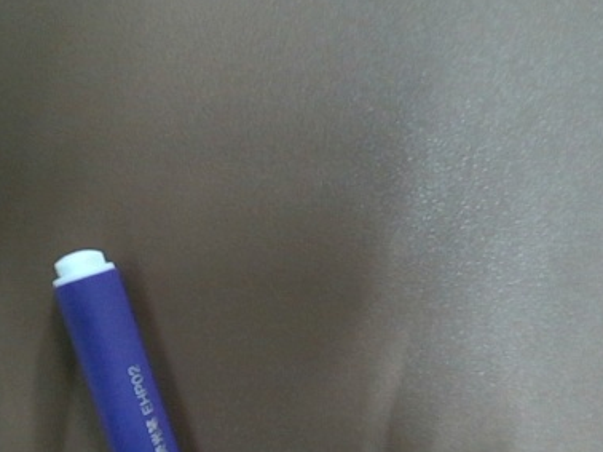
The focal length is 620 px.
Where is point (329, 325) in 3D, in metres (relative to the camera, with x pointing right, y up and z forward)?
(0.006, -0.023, 0.144)

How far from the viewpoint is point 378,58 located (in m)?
0.143

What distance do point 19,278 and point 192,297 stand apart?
0.144 feet

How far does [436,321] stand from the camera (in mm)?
143

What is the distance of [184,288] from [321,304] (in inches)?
1.29

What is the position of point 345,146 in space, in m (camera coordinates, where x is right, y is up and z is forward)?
(0.010, 0.018, 0.143)

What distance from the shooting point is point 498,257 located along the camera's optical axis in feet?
0.468

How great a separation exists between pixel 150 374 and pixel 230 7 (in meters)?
0.087

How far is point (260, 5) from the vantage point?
144mm

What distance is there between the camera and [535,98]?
142 mm

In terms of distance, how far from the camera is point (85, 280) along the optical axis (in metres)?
0.138

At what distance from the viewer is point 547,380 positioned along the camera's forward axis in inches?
5.61

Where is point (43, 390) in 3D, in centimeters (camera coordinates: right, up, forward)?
(-6.4, -4.1, 14.7)

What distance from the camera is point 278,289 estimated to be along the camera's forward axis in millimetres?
144

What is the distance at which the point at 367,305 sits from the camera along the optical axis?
14.4cm

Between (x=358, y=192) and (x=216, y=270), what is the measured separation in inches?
1.48

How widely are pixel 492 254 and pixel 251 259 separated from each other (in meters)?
0.054

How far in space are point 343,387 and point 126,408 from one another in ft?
0.167
